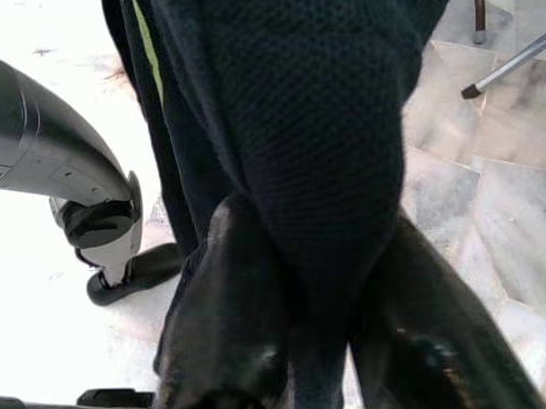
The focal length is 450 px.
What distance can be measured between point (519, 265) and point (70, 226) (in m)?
0.804

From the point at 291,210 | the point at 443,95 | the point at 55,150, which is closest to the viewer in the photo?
the point at 291,210

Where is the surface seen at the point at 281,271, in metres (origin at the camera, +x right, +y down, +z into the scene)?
(0.001, 0.009, 0.062)

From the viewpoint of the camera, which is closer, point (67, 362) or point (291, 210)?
point (291, 210)

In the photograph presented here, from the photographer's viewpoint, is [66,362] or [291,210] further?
[66,362]

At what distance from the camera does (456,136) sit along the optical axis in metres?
0.977

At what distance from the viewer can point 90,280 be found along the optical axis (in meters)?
0.778

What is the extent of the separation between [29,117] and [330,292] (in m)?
0.332

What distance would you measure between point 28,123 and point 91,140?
0.243ft

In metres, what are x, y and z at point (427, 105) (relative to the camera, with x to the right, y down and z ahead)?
(0.341, -0.219, 1.005)

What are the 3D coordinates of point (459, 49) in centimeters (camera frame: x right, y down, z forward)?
(43.9, -36.5, 107.8)

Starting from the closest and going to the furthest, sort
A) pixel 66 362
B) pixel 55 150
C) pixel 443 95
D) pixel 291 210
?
pixel 291 210 < pixel 55 150 < pixel 66 362 < pixel 443 95

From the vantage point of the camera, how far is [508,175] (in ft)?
3.105

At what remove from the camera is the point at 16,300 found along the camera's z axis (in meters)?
0.805

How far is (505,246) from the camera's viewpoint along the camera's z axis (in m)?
0.881

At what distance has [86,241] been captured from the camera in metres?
0.485

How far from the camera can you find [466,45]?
108.6cm

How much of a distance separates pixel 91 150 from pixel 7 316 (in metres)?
0.576

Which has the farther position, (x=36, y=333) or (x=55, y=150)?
(x=36, y=333)

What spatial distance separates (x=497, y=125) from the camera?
0.996 metres

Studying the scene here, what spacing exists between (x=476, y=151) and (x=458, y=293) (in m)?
0.997

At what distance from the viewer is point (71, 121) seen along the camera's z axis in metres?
0.370

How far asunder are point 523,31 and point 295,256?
1284 mm
